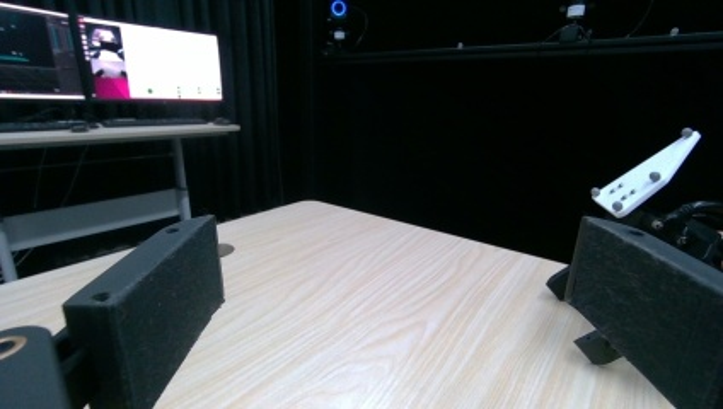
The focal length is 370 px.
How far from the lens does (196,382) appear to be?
25.4cm

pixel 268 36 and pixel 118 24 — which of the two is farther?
pixel 268 36

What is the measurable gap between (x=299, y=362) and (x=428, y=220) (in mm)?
1307

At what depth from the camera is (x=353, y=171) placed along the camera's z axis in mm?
1814

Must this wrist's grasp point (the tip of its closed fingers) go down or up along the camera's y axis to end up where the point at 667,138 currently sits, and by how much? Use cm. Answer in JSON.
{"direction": "up", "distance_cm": 17.9}

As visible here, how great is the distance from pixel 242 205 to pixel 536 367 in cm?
254.5

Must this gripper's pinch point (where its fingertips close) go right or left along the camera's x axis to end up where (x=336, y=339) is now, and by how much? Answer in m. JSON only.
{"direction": "left", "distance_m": 0.030}

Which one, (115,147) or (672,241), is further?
(115,147)

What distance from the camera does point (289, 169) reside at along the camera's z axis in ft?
5.78

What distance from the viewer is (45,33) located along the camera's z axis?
1496 millimetres

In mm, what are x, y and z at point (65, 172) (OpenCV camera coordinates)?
(-1421, -153, 1761)

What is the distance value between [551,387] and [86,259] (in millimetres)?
2403

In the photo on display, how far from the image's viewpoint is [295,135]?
5.650ft

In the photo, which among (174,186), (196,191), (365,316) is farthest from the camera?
(196,191)

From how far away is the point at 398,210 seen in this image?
1650 mm

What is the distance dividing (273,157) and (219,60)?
2.799ft

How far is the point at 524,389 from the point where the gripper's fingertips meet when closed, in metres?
0.21

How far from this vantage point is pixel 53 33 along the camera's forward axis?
1514 mm

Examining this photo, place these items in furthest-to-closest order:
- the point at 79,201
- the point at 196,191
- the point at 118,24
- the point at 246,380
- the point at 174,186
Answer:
1. the point at 196,191
2. the point at 174,186
3. the point at 79,201
4. the point at 118,24
5. the point at 246,380

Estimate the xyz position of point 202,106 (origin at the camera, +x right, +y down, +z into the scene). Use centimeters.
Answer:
(-94.7, -58.3, 218.7)

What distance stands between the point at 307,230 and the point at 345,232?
55 mm

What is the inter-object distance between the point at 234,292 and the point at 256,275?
0.04 meters

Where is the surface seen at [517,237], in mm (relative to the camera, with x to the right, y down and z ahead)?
(540, 115, 1280)

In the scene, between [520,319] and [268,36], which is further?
[268,36]

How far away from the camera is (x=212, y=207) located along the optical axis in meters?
2.46

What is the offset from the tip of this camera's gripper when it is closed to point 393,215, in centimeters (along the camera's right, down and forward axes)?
(13.2, 4.2, 156.6)

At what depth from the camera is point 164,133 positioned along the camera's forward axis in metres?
1.56
